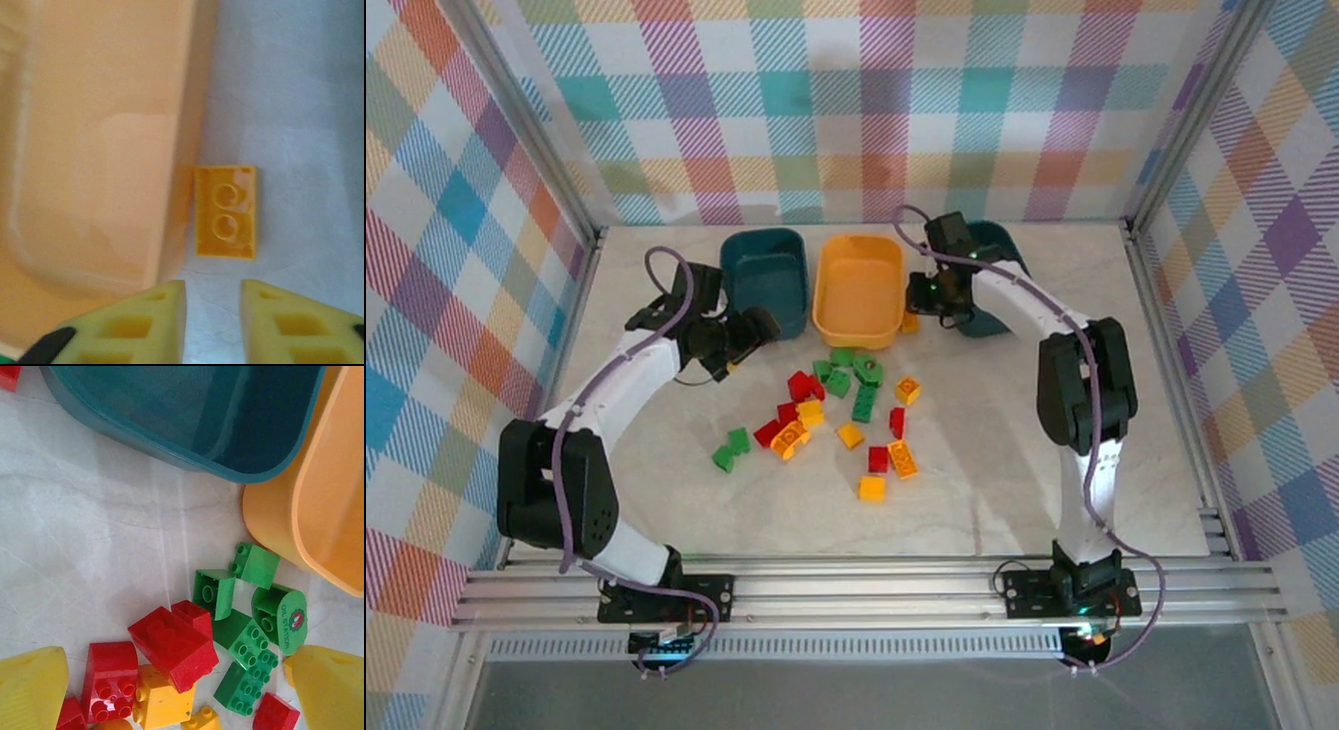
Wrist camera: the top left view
the yellow-orange bin at pixel column 82, row 151 side relative to gripper (left/right) - left
sensor-to-yellow-orange bin at pixel column 82, row 151 distance - 20.2 cm
the yellow two-stud brick at pixel column 227, row 211 left/right from fingers - right: 0.9 cm
